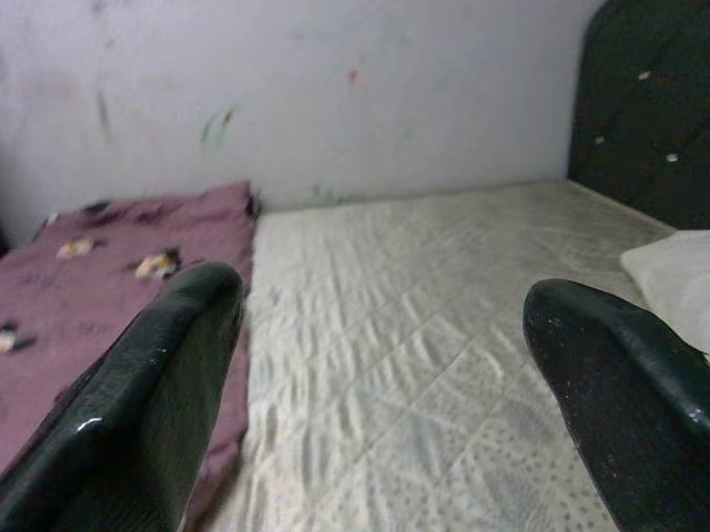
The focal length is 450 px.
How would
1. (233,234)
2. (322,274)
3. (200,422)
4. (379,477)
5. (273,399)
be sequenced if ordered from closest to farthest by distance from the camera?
(200,422)
(379,477)
(273,399)
(322,274)
(233,234)

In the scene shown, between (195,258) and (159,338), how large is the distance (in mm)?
1064

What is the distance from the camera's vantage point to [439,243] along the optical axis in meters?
1.113

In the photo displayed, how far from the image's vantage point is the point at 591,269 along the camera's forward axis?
942mm

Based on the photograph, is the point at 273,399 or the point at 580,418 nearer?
the point at 580,418

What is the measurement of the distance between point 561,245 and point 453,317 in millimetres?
411

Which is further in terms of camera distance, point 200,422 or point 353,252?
point 353,252

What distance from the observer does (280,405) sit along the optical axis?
0.647m

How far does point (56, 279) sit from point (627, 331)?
1.195 meters

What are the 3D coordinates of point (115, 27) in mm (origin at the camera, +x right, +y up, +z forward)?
(-628, 616, 1158)

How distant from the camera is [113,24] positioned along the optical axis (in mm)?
1155

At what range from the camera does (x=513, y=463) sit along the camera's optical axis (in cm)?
53.3

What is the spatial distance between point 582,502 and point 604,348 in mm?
516

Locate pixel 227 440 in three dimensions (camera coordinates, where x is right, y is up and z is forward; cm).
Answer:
(-16.4, -21.9, 56.4)

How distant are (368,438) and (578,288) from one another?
0.541 meters

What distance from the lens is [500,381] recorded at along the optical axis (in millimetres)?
660

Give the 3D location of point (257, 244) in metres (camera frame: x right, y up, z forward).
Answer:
(-0.263, 0.055, 1.174)

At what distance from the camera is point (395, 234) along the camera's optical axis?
1181 mm

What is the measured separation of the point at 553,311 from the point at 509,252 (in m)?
1.001

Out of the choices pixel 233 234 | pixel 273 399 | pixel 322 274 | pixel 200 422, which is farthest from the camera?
pixel 233 234

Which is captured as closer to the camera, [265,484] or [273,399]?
[265,484]

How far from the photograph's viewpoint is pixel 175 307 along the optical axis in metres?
0.075

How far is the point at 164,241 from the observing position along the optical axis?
1.172 metres
